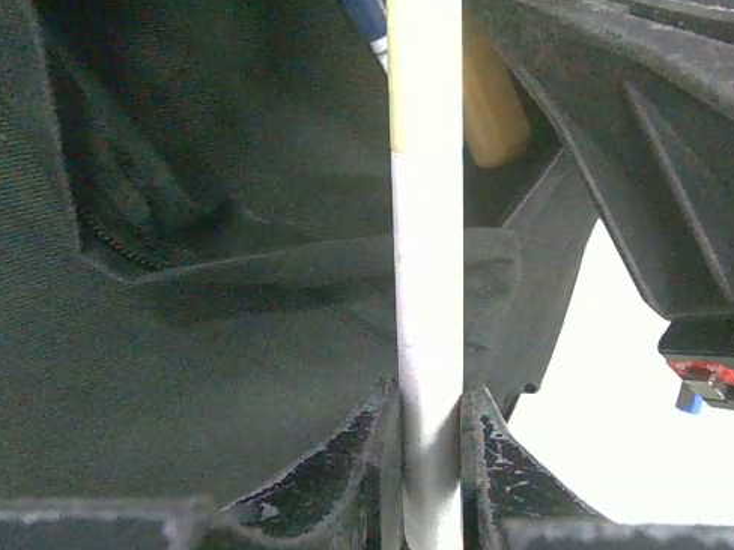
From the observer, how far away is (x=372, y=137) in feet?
0.723

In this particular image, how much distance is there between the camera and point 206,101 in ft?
0.646

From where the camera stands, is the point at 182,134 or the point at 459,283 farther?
the point at 182,134

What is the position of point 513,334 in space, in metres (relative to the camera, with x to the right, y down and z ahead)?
(0.057, 0.023, 0.248)

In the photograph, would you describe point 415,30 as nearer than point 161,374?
Yes

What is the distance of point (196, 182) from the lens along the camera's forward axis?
19.6 centimetres

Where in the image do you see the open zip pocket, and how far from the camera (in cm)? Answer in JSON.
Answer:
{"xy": [115, 175], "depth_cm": 18.2}

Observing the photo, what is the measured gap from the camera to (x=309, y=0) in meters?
0.204

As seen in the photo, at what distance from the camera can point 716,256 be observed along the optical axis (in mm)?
116

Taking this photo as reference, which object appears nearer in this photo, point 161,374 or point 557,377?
point 161,374

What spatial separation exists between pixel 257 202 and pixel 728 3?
14.1cm

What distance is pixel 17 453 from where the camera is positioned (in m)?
0.183

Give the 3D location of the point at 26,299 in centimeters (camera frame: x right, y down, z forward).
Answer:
(-8.6, 0.7, 18.0)

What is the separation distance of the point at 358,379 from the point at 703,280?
0.133 metres

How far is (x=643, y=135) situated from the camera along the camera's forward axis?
0.400ft

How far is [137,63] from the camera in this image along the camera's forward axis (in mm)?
187

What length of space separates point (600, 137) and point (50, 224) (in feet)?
0.451

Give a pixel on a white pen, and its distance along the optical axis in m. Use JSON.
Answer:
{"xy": [427, 235], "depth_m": 0.111}
